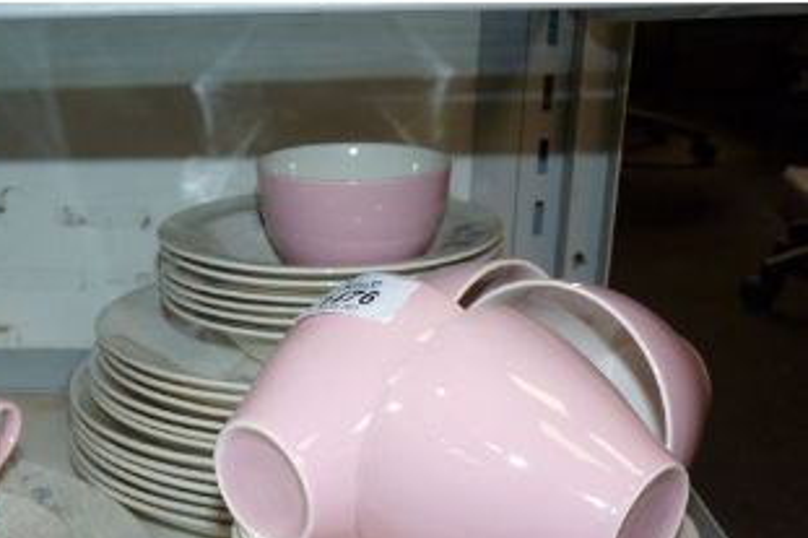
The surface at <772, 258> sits 40.5 in from the camera.
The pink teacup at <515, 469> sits 30.2 in from the camera.
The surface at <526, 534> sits 30.5 in from the camera.
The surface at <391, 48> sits 46.2 in from the camera.
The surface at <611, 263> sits 45.4 in from the camera.
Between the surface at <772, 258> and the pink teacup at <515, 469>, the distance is 13.0 in.
